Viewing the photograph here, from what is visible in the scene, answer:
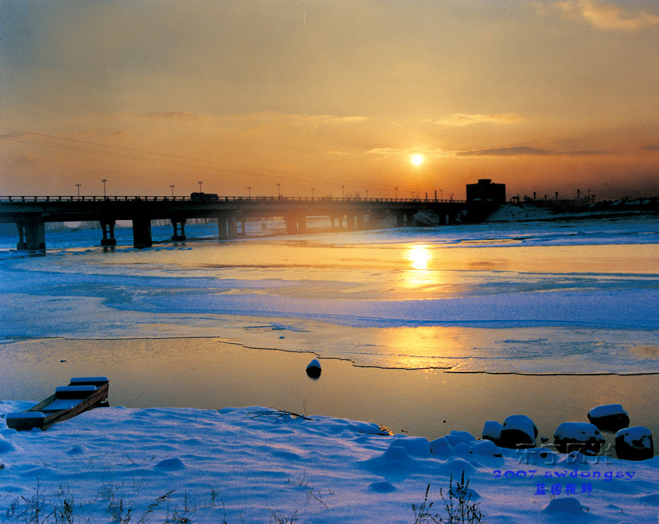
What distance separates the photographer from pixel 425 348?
47.3ft

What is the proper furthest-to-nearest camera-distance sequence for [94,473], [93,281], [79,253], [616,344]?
[79,253] > [93,281] > [616,344] > [94,473]

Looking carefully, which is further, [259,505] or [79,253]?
[79,253]

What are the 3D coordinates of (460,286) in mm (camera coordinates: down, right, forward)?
(1165, 6328, 25781)

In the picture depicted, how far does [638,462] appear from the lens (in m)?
7.43

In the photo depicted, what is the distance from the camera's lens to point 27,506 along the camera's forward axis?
5723mm

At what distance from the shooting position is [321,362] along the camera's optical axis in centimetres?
1348

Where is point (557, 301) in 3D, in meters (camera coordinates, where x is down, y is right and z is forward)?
(1.52, 8.69, 20.31)

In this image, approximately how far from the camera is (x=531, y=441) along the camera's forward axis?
27.0 feet

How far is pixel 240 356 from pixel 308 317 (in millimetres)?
5135

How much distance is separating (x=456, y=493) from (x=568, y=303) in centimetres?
1546

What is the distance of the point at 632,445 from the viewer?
25.5 feet

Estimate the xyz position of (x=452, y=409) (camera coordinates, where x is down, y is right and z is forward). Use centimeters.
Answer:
(278, 232, 1003)

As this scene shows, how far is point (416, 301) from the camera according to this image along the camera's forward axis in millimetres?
21672

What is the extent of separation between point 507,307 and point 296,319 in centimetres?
772

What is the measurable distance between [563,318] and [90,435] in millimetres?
14578

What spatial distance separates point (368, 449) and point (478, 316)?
11299mm

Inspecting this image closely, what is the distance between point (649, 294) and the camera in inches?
827

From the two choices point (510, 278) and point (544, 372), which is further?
point (510, 278)

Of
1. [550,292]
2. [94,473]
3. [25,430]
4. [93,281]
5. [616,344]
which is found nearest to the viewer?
[94,473]

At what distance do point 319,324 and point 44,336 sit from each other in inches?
356

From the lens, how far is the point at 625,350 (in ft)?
44.1
